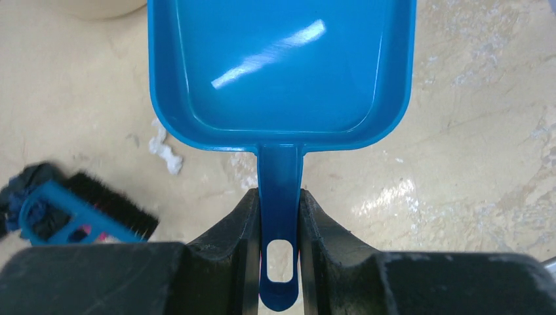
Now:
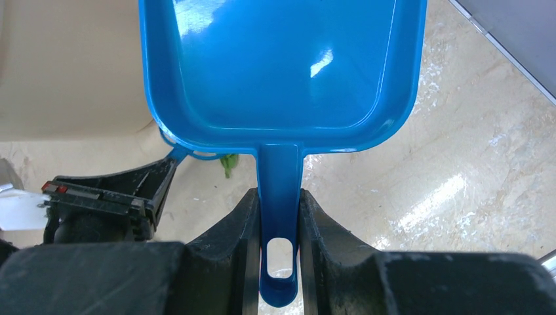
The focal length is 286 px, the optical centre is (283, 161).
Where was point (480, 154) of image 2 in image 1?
[517, 144]
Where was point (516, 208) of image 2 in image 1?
[536, 207]
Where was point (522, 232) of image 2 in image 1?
[535, 233]
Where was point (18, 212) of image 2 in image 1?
out of view
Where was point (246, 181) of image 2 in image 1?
hidden
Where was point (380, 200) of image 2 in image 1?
[403, 172]
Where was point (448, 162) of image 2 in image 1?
[484, 145]
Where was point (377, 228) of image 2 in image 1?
[391, 203]
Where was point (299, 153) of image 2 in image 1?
moved
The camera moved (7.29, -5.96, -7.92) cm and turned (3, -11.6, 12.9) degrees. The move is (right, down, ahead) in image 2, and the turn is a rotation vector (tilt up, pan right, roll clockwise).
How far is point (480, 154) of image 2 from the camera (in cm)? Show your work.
Match in image 1: (517, 144)
Lens distortion: small
Corrected for the turn = (517, 144) rotated by (-3, 11.6, -12.9) degrees = (621, 87)
Disparity in x = 621 - 480 = 141 px
Pixels from centre = 621 - 283 = 338 px
Depth = (focal length · move right - pixels from centre · move ahead) / disparity = (286 · 7.29 - 338 · (-7.92)) / 141 = (2084.94 - (-2676.96)) / 141 = 4761.9 / 141 = 33.8 cm
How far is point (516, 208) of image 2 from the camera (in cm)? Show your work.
Match in image 1: (536, 207)
Lens distortion: small
Corrected for the turn = (536, 207) rotated by (-3, 11.6, -12.9) degrees = (673, 156)
Disparity in x = 673 - 516 = 157 px
Pixels from centre = 673 - 283 = 390 px
Depth = (focal length · move right - pixels from centre · move ahead) / disparity = (286 · 7.29 - 390 · (-7.92)) / 157 = (2084.94 - (-3088.8)) / 157 = 5173.74 / 157 = 33.0 cm
